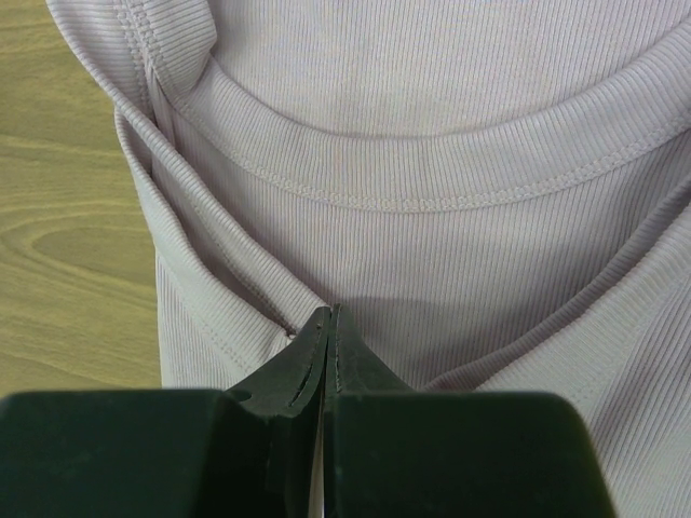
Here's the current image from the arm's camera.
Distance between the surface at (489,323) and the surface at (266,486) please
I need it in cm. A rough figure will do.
About 11 centimetres

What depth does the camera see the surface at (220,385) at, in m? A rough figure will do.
About 0.17 metres

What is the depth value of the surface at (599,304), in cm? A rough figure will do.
About 12 centimetres

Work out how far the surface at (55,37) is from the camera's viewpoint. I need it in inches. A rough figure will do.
About 7 inches

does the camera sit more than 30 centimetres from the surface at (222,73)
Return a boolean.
False

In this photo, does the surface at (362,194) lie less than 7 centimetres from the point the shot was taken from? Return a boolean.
False

